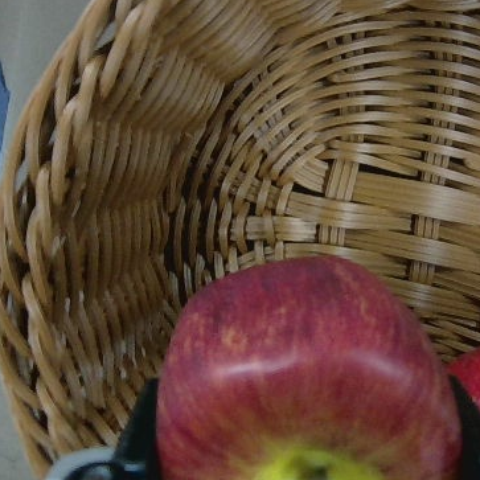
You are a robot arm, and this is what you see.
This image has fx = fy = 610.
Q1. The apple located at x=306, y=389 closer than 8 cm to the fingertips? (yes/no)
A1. yes

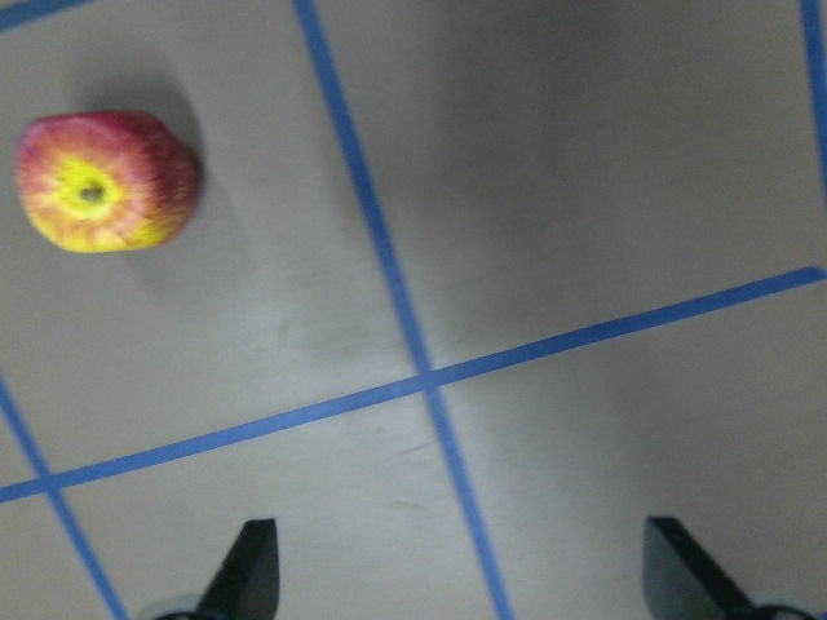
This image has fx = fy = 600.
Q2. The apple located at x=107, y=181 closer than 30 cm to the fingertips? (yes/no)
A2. yes

